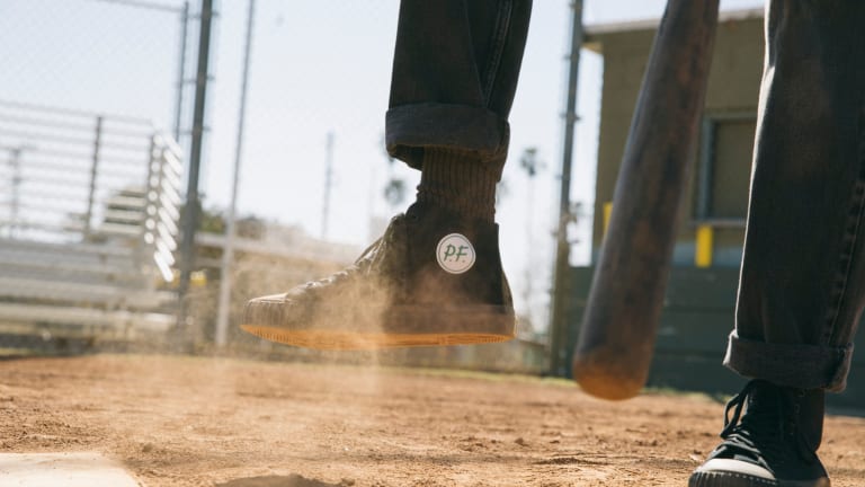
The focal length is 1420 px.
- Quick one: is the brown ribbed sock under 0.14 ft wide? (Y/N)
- N.
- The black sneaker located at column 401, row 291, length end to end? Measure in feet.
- Around 0.9 ft.
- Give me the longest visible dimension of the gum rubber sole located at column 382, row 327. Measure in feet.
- Around 1.0 ft.
